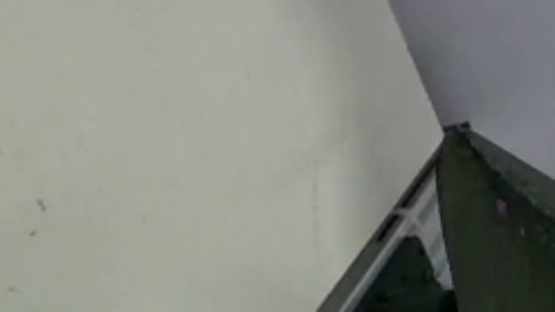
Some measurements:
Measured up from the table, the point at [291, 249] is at 0.0 centimeters.
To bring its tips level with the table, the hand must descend 27.5 centimeters.
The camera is 37.4 centimeters above the table.
